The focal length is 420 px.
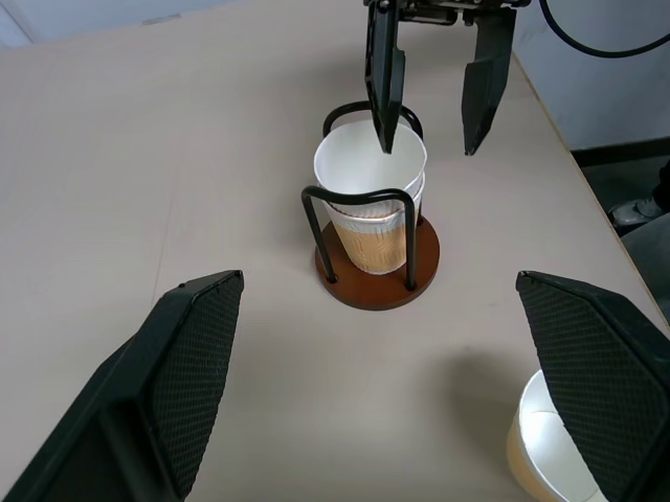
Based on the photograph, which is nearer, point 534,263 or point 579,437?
point 579,437

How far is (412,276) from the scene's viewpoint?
30.3 centimetres

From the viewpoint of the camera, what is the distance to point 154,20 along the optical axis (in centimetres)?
62.6

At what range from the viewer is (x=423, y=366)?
0.29m

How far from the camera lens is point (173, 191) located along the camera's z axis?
0.41 metres

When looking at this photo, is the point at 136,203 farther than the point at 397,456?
Yes

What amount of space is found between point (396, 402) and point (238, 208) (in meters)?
0.22

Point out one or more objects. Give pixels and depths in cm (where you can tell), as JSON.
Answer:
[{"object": "nested paper cups", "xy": [369, 243], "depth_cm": 28.2}, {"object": "wire cup holder", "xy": [361, 291]}]

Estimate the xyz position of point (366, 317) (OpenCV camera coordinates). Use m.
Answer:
(0.024, 0.049, 0.317)

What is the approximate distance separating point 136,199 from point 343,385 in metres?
0.28

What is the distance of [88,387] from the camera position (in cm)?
6.1

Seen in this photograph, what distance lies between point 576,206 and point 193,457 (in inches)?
14.73

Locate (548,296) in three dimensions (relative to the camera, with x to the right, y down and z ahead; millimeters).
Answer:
(46, 9, 90)

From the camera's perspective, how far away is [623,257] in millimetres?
322

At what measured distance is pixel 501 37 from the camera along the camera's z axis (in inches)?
8.49

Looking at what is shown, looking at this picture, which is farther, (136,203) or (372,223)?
(136,203)

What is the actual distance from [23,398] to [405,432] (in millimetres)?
285

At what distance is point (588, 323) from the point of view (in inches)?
2.93
